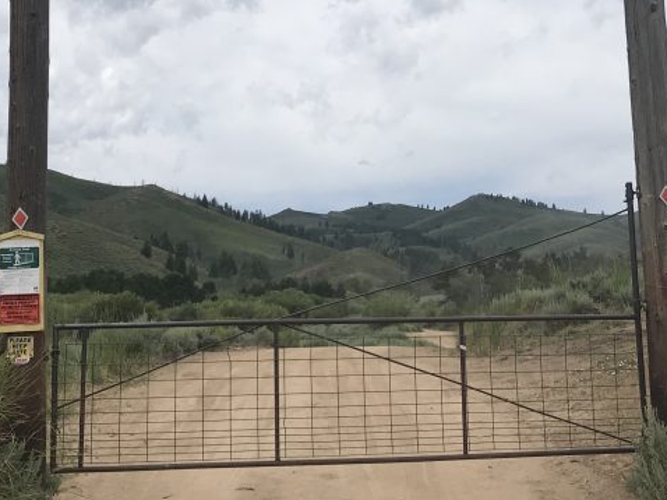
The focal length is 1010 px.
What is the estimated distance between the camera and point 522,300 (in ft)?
64.4

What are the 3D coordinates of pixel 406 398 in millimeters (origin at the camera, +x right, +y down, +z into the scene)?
(944, 1886, 13177)

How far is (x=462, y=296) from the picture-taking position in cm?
2566

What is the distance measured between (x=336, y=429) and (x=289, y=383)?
3944 millimetres

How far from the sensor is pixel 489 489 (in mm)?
8881

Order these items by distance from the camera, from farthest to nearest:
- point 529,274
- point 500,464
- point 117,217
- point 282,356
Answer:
point 117,217, point 529,274, point 282,356, point 500,464

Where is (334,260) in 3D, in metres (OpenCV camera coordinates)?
(0.05, 0.56, 59.96)

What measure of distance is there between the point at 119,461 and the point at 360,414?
3516 mm

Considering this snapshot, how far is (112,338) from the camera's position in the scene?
17440 millimetres

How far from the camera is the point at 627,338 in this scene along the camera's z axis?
14911mm

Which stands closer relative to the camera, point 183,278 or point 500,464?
point 500,464

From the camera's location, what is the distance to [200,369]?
16.7 m

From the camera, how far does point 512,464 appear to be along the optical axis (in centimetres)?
982

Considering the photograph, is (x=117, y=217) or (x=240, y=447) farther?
(x=117, y=217)

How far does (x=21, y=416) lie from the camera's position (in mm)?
8080

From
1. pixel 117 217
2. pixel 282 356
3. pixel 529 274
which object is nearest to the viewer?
pixel 282 356

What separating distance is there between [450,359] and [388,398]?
3623 millimetres

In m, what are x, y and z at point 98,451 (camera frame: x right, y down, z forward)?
(-2.36, 2.00, 10.41)

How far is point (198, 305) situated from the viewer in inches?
992

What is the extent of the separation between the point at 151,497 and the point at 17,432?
4.29 feet

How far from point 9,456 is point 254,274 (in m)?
47.3

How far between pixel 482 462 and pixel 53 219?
45557 mm
